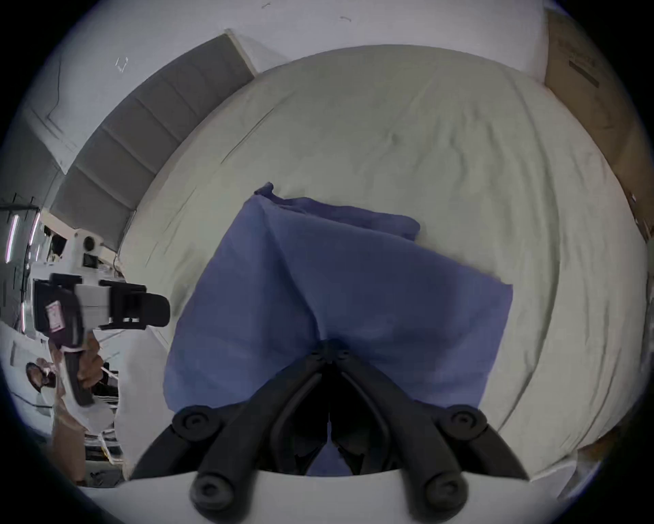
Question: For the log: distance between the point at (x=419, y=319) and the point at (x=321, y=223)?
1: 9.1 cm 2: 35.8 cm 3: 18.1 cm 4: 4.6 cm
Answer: 1

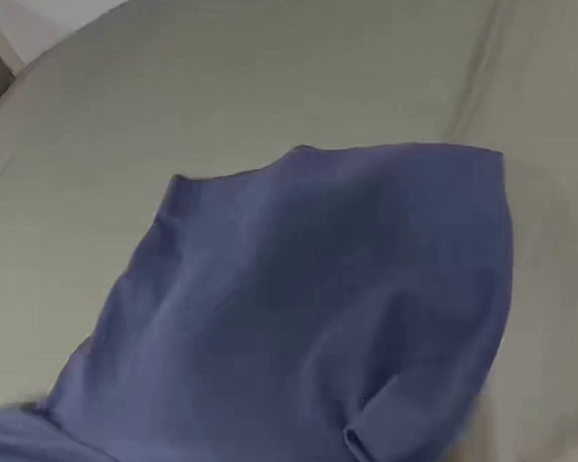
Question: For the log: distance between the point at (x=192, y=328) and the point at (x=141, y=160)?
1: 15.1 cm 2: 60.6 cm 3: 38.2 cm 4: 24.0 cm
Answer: 1

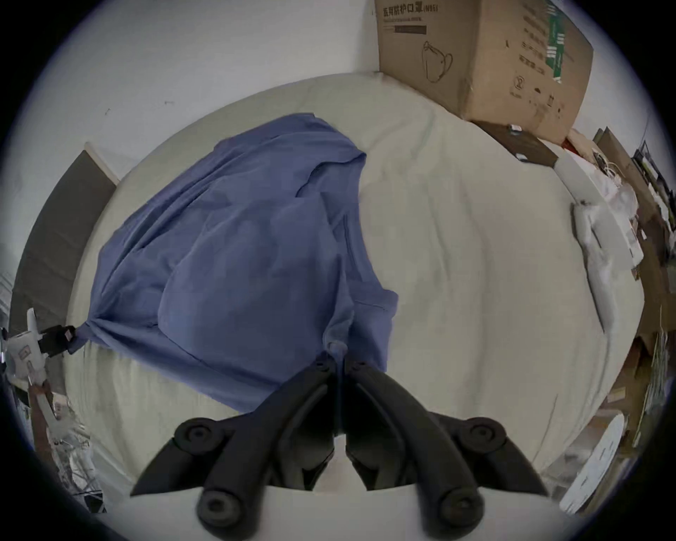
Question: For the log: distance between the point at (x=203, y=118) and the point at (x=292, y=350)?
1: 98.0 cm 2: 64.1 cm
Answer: 1

